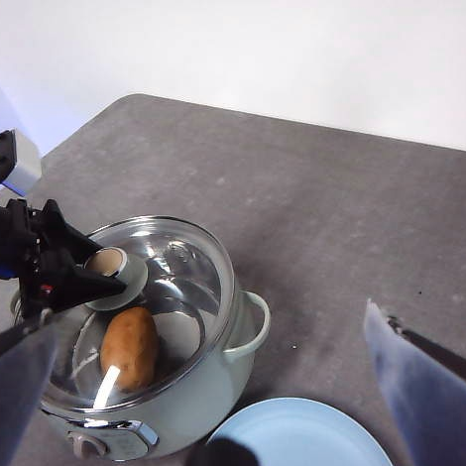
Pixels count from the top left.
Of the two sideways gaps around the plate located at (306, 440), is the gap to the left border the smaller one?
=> no
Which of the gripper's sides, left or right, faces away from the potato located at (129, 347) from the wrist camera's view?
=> right
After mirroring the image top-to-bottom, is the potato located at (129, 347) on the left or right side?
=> left
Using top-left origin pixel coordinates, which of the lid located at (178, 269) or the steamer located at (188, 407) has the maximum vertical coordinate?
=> the steamer
